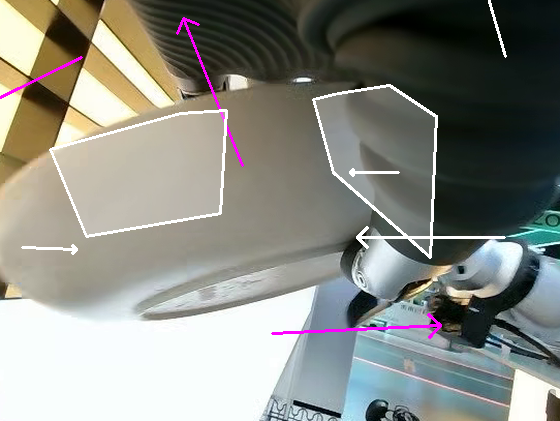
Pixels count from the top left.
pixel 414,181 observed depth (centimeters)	6.5
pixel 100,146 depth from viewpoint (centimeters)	7.8
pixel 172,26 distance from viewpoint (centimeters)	7.9
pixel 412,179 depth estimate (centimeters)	6.5
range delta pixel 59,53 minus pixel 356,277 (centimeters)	55.6
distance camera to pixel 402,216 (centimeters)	7.3
